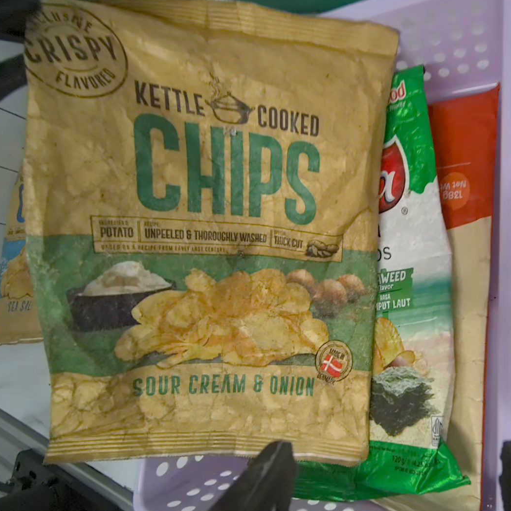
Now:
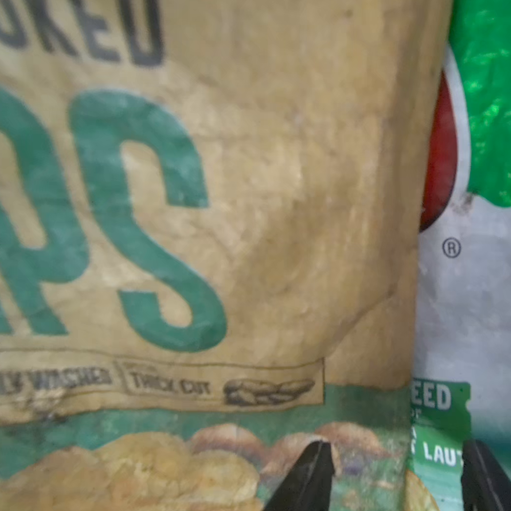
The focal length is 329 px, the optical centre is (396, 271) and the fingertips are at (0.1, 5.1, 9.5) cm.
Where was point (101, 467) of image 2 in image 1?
[250, 284]
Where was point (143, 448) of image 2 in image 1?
[267, 277]
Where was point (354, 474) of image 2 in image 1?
[352, 302]
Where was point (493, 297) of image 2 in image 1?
[418, 227]
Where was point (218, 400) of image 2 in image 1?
[303, 252]
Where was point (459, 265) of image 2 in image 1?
[407, 216]
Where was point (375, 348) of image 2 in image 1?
[361, 230]
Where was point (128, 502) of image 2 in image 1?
[256, 305]
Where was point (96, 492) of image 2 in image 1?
[245, 297]
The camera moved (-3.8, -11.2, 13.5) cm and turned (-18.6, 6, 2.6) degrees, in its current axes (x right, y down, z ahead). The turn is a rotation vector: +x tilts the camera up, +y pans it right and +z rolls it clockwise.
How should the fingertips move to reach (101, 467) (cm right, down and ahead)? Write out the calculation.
In image 1: (250, 284)
Lens distortion: small
Without the rotation = (250, 284) rotated by (18.6, -6, -2.6) degrees = (198, 180)
Shift in y = 180 - 467 = -287 px
Pixels from centre = 180 - 271 = -91 px
Depth = (focal length × move down - pixels from centre × move ahead) / shift = (329 × (-11.2) - (-91) × 13.5) / (-287) = (-3684.8 - (-1228.5)) / (-287) = -2456.3 / (-287) = 8.6 cm
Right of the camera ≈ -7.8 cm
Down from the camera ≈ 4.8 cm
From the fingertips = (right, down, depth) - fingertips = (-7.8, 4.8, 8.6) - (0.1, 5.1, 9.5) = (-7.9, -0.3, -0.9) cm
Between the fingers? no
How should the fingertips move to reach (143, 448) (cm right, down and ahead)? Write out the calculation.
In image 1: (267, 277)
Lens distortion: small
Without the rotation = (267, 277) rotated by (18.6, -6, -2.6) degrees = (216, 172)
Shift in y = 172 - 448 = -276 px
Pixels from centre = 172 - 271 = -99 px
Depth = (focal length × move down - pixels from centre × move ahead) / shift = (329 × (-11.2) - (-99) × 13.5) / (-276) = (-3684.8 - (-1336.5)) / (-276) = -2348.3 / (-276) = 8.5 cm
Right of the camera ≈ -6.6 cm
Down from the camera ≈ 4.3 cm
From the fingertips = (right, down, depth) - fingertips = (-6.6, 4.3, 8.5) - (0.1, 5.1, 9.5) = (-6.7, -0.8, -1.0) cm
Between the fingers? no
